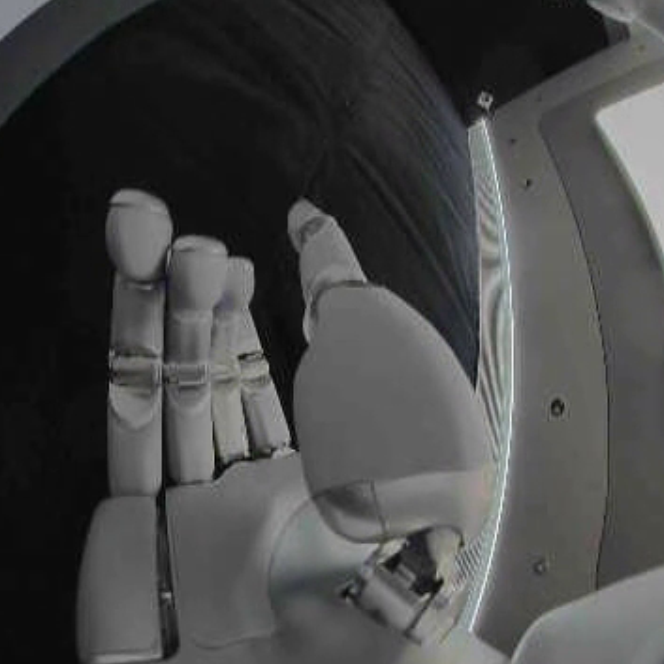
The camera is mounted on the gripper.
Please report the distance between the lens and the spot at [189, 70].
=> 50.6 centimeters
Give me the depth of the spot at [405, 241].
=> 105.0 centimeters
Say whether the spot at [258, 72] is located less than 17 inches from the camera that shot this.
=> no
